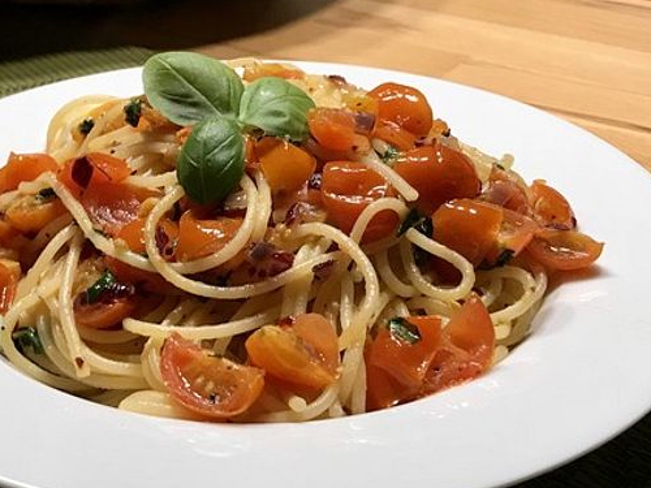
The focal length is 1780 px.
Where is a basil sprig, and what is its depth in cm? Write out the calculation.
Location: (219, 117)
Edge pixels: (143, 83), (302, 141)
Size in pixels = sqrt((302 - 143)^2 + (141 - 83)^2) = 169 px
True size: about 5.4 cm
Distance = focal length * true size / size in pixels = 1780 * 5.4 / 169 = 56.9 cm
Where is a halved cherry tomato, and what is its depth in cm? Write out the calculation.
Location: (207, 379)
Edge pixels: (160, 358), (254, 401)
Size in pixels = sqrt((254 - 160)^2 + (401 - 358)^2) = 103 px
True size: about 3.0 cm
Distance = focal length * true size / size in pixels = 1780 * 3.0 / 103 = 51.8 cm
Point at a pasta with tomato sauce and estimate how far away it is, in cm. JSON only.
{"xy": [254, 246], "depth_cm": 55.5}
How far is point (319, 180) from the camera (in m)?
0.580
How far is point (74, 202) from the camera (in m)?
0.581
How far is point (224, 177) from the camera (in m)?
0.556
